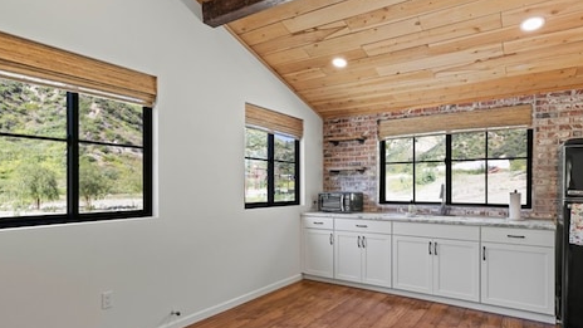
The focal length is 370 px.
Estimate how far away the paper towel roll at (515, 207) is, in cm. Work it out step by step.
Edge pixels: (514, 190), (514, 220)
Physical size ≈ 30.8 cm
Apparent size = 220 - 190 = 30 px
Distance = focal length · physical size / apparent size = 370 · 30.8 / 30 = 379.9 cm
